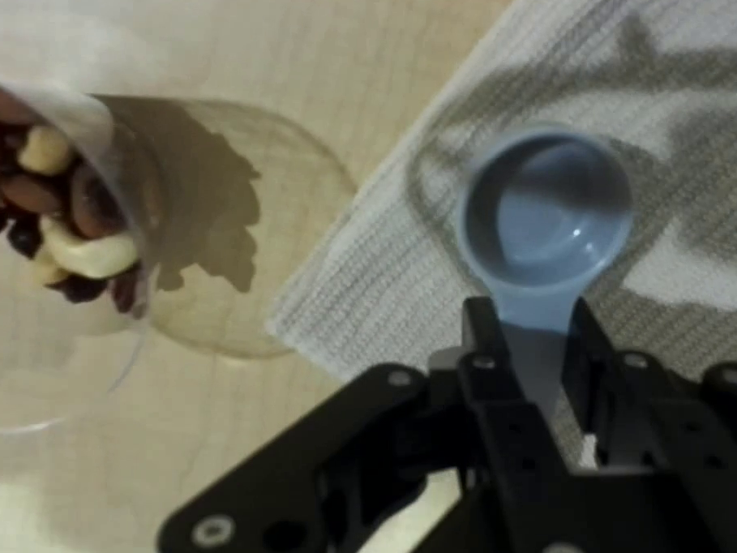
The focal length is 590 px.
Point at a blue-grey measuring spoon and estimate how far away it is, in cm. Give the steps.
Position in the image: (542, 215)
Edges: (457, 229), (587, 284)
Size in pixels = √((587 - 457)² + (284 - 229)²) = 141 px
Physical size ≈ 3.7 cm
Distance = focal length · physical size / size in pixels = 590 · 3.7 / 141 = 15.5 cm
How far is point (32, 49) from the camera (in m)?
0.17
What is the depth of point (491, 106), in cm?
15.9
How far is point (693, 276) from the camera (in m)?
0.19
